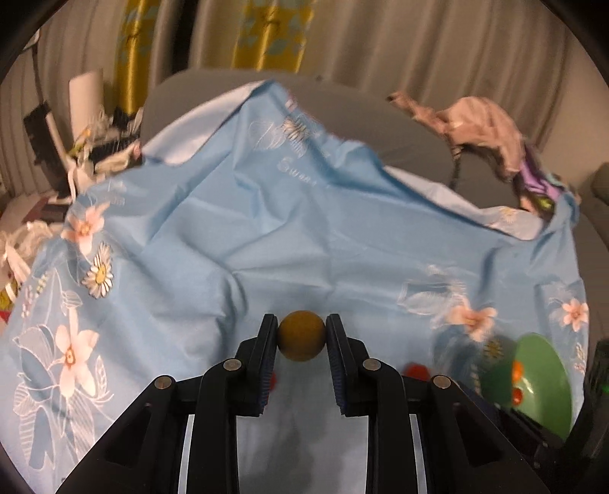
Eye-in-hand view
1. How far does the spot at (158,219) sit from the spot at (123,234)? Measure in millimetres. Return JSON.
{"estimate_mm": 56}
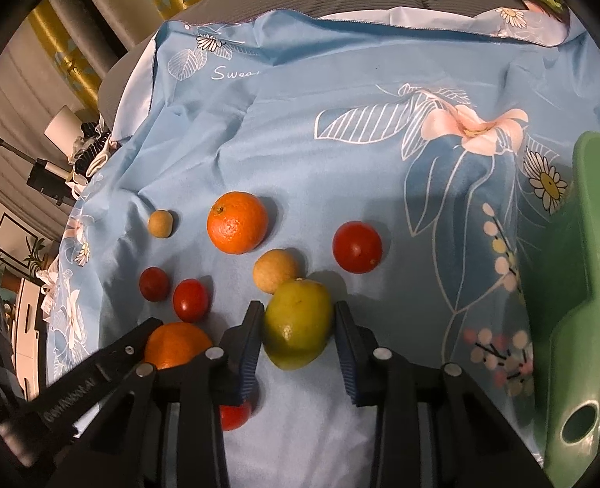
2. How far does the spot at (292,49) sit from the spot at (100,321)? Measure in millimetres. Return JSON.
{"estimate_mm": 452}
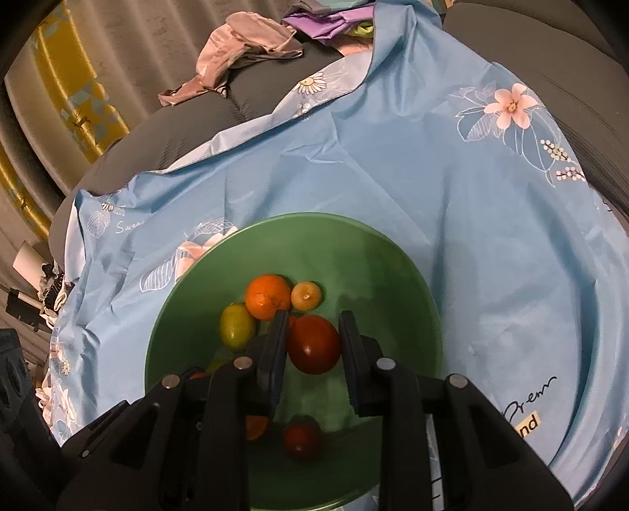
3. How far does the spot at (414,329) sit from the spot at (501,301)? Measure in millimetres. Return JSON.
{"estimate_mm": 113}
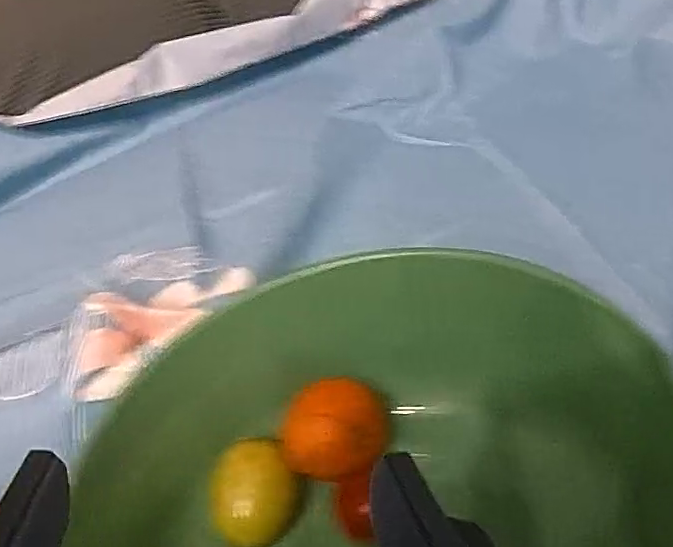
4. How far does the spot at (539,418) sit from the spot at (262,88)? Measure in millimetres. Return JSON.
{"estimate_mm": 407}
